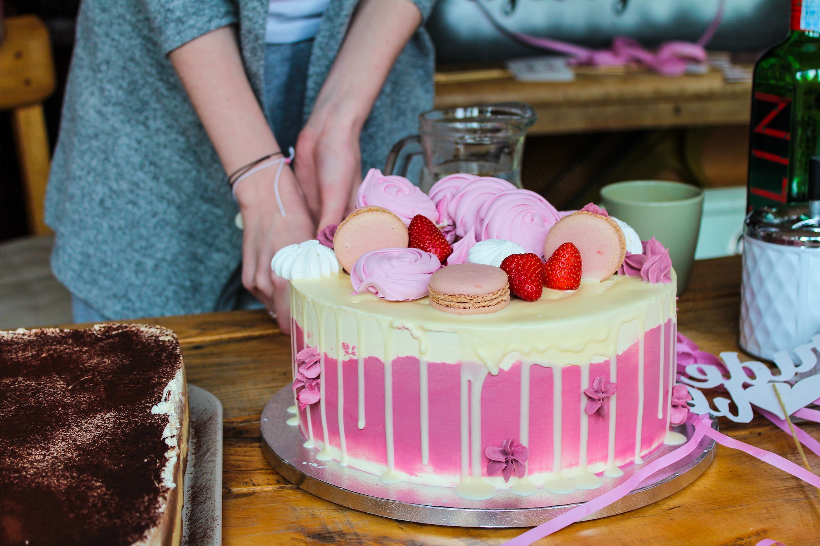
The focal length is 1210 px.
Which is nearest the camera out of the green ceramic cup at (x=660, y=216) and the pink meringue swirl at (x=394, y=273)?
Going with the pink meringue swirl.
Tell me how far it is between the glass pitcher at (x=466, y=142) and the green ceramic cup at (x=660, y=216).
Approximately 17.6cm.
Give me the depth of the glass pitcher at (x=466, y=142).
Roughly 95.1cm.
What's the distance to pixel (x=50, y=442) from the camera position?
The depth is 71.6cm.
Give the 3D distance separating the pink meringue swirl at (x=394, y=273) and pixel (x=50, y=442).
Estimated: 23.0cm.
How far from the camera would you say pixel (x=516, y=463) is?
72.7cm or so.
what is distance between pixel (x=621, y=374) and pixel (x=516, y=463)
Approximately 8.6cm.
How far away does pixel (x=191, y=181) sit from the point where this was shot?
It's about 114.8cm away.
